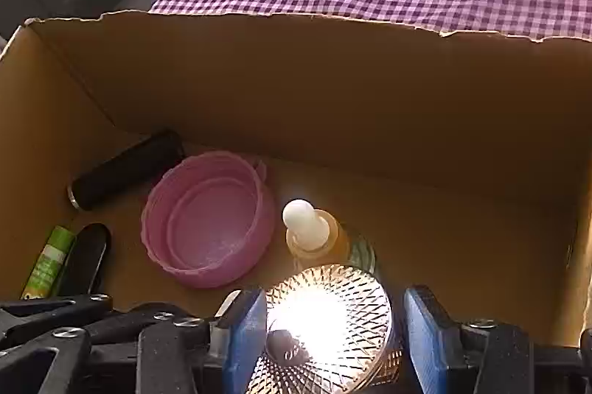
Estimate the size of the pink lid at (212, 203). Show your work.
True size ≈ 7.0 cm
Endpoints: (189, 285), (228, 153)
Apparent size = √((228 - 189)² + (285 - 153)²) = 138 px
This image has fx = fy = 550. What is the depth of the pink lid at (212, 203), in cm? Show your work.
Distance = focal length × true size / apparent size = 550 × 7.0 / 138 = 27.9 cm
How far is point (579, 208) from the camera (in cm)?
21.3
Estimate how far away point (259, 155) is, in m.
0.30
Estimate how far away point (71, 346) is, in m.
0.08
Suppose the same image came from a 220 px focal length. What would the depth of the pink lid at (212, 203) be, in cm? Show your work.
Distance = focal length × true size / apparent size = 220 × 7.0 / 138 = 11.2 cm
